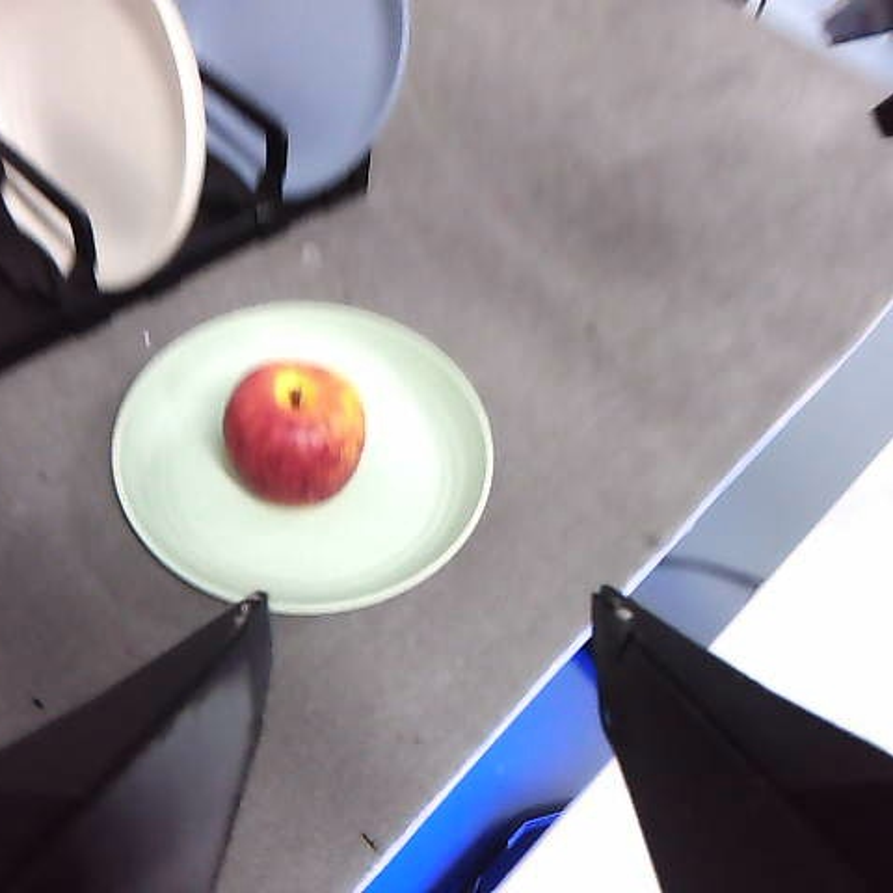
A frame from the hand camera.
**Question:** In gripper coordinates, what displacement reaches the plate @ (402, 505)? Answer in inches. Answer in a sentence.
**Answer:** It's 0.7 in to the left, 4.7 in down and 12.3 in forward.

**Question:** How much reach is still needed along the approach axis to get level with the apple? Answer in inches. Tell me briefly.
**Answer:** Approx. 11.0 in.

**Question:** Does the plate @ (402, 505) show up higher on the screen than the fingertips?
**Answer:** Yes.

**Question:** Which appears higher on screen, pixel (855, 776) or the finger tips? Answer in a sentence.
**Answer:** The finger tips are higher in the picture.

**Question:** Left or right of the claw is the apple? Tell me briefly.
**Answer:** Left for the apple.

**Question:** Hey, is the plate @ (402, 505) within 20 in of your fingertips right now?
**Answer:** yes

